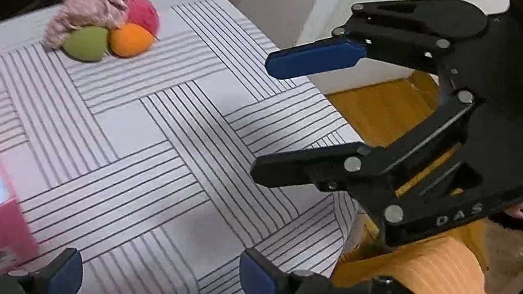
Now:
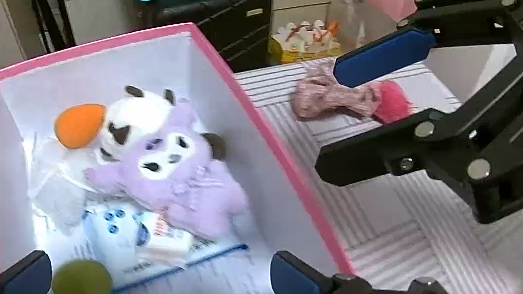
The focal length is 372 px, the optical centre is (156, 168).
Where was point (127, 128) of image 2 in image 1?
out of view
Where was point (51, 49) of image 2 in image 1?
out of view
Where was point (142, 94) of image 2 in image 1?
out of view
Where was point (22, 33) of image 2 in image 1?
out of view
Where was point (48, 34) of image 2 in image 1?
out of view
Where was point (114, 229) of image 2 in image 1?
out of view
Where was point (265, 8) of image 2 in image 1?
out of view
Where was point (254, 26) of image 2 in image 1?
out of view
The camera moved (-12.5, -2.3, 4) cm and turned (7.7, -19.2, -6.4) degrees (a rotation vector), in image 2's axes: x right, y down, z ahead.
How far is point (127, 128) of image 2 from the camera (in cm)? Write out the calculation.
In image 1: out of view, so can't triangulate
Estimated depth ≈ 32.2 cm
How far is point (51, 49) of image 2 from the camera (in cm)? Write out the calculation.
In image 1: out of view, so can't triangulate
Estimated depth ≈ 130.5 cm
